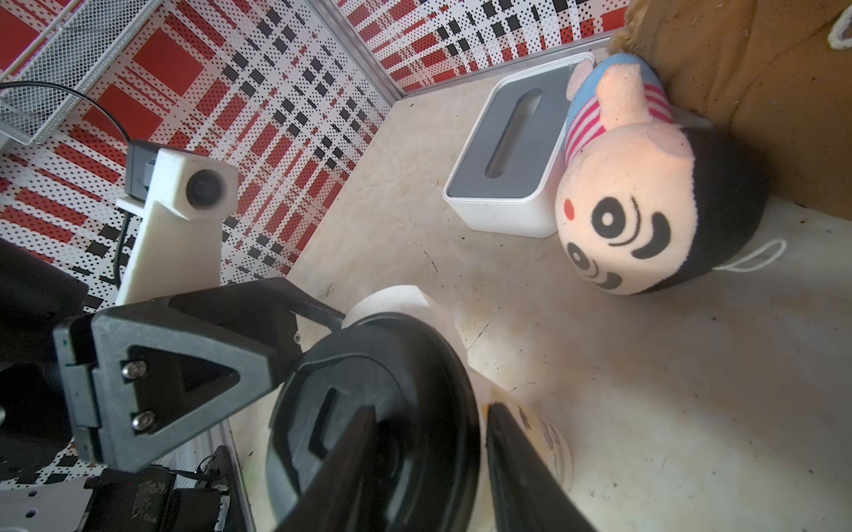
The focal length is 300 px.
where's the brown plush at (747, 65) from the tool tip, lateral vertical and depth Should be 18.4 cm right, 10.6 cm up and 14.3 cm forward.
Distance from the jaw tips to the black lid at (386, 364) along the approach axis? 1.3 cm.
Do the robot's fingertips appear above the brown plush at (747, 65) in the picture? No.
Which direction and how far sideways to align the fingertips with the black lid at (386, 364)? 1.5 cm left.
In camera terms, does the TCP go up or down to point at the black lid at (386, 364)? Up, as the camera sees it.
